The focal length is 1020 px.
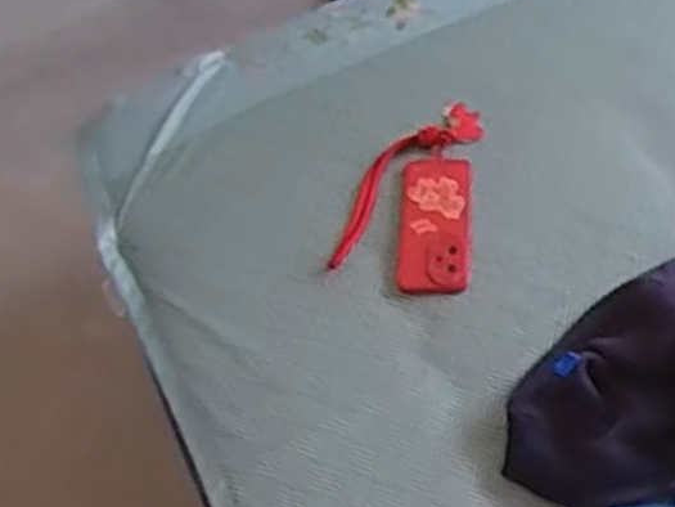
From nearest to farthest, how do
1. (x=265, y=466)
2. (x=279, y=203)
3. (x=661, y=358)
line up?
(x=661, y=358) → (x=265, y=466) → (x=279, y=203)

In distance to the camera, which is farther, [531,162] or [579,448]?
[531,162]

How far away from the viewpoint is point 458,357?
1.069 metres

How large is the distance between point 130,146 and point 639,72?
0.605 metres

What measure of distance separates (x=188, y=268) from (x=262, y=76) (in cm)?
27.7

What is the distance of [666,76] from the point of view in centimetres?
116.3

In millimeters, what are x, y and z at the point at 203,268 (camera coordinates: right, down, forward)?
(-146, 17, 1176)

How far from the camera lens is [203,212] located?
1.217 m

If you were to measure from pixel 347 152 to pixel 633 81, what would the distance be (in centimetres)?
34.5

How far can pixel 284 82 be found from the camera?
1290 mm

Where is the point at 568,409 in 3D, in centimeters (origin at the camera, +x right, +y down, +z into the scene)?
(22.5, 15.3, 97.6)

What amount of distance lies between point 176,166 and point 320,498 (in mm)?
452

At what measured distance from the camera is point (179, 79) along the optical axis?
131.8 centimetres

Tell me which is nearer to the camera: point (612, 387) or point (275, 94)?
point (612, 387)

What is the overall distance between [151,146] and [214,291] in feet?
0.704

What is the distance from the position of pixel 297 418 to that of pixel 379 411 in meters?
0.086

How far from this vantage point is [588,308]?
1.075 meters

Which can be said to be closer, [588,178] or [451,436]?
[451,436]

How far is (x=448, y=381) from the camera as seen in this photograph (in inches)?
41.50

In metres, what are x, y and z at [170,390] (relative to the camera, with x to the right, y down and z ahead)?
(-0.172, 0.144, 1.106)

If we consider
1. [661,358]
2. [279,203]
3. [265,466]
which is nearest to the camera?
[661,358]

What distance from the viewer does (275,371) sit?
3.622ft

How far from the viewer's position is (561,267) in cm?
109.6
